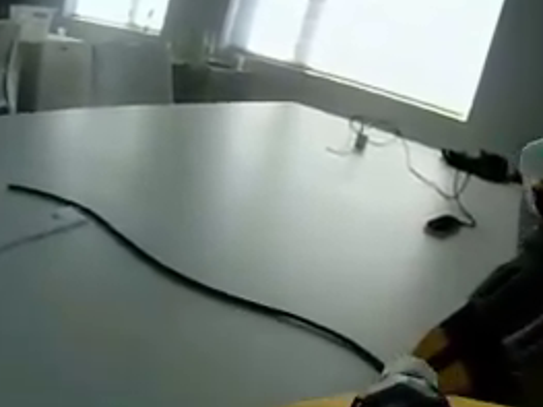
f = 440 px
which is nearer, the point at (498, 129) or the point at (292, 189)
The point at (292, 189)
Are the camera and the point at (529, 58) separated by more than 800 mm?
Yes
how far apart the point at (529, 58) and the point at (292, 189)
About 1766 mm
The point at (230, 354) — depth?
About 411 mm
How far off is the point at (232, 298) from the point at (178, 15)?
About 3333 mm
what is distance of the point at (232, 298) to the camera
About 502 mm
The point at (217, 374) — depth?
About 380 mm
